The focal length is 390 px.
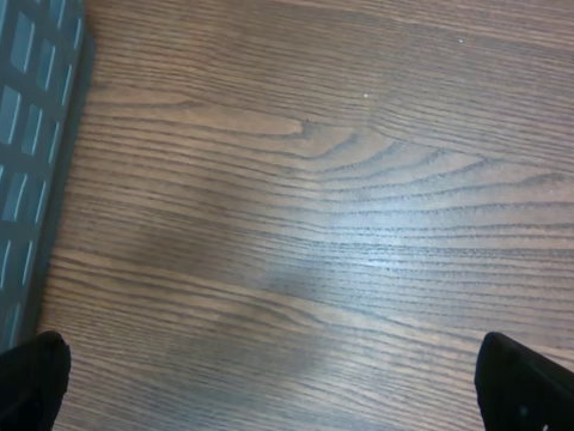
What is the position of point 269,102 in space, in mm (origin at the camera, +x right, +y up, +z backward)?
(-13, 82, -282)

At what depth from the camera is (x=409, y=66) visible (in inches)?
11.39

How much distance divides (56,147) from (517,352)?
0.842ft

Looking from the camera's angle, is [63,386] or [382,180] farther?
[382,180]

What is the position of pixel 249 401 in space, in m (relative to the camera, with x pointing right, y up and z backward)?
(-0.026, -0.126, -0.260)

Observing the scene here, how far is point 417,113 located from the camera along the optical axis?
286 mm

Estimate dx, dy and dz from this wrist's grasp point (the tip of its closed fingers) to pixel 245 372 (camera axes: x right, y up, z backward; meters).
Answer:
(-0.023, -0.073, -0.167)

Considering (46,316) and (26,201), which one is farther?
(46,316)

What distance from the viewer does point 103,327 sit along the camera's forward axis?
0.261m

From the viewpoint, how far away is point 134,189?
0.271 meters

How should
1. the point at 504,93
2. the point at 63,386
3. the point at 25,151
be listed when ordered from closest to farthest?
the point at 63,386 → the point at 25,151 → the point at 504,93

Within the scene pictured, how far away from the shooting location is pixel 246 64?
28.5cm

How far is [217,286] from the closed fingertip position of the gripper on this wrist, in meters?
0.178

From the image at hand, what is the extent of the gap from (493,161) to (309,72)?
0.147 metres

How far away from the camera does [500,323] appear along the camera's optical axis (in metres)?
0.272

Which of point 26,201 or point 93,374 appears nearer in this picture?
point 26,201

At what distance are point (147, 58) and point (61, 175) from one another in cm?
10.6

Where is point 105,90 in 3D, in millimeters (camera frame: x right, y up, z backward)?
(-134, 92, -278)

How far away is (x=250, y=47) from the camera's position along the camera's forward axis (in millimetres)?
286

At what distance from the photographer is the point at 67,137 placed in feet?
0.838

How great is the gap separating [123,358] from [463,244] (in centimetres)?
24.8

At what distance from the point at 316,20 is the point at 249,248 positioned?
17.6cm

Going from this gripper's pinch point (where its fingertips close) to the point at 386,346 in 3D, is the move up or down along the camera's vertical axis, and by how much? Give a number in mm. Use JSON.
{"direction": "down", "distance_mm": 55}

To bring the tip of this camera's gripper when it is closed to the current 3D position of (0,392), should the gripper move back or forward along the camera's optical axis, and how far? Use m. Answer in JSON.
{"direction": "back", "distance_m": 0.026}

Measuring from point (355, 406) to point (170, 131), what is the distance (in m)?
0.231

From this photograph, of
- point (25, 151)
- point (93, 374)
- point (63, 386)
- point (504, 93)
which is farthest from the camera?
point (504, 93)

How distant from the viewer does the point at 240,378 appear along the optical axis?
26.1 cm
